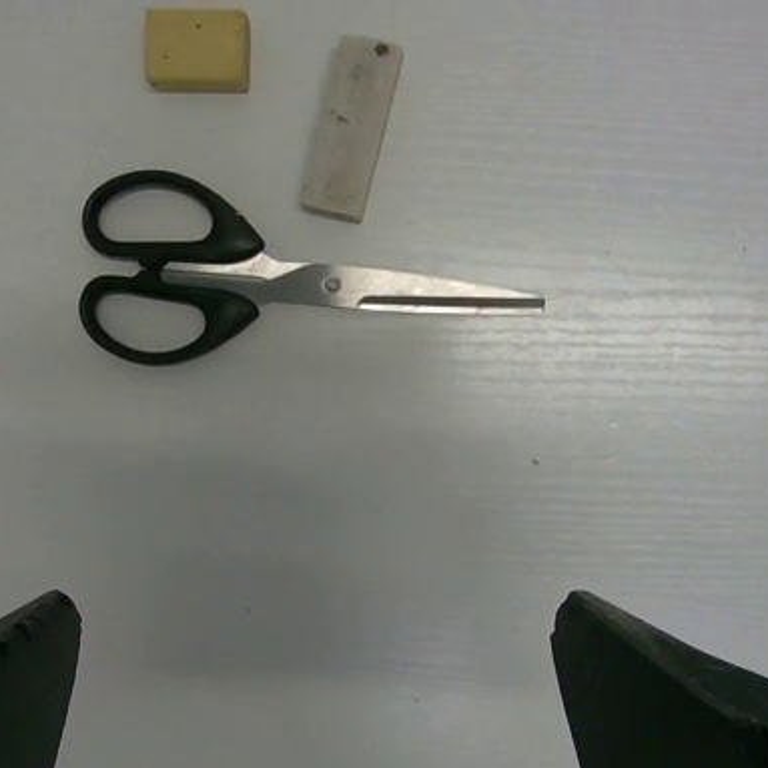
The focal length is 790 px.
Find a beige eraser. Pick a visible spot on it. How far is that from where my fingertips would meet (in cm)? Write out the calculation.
Where the fingertips would meet: at (314, 611), depth ≈ 14.9 cm
Beige eraser: at (197, 49), depth ≈ 24.9 cm
Ahead = object depth − fingertip depth = 24.9 − 14.9 = 10.0 cm
Right of the fingertips ≈ -3.9 cm
Down from the fingertips ≈ -16.3 cm
Total distance = √(ahead² + right² + down²) = √(10.0² + (-3.9)² + (-16.3)²) = 19.5 cm
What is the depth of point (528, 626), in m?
0.282
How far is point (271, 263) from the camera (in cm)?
26.6
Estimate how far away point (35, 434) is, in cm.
28.7
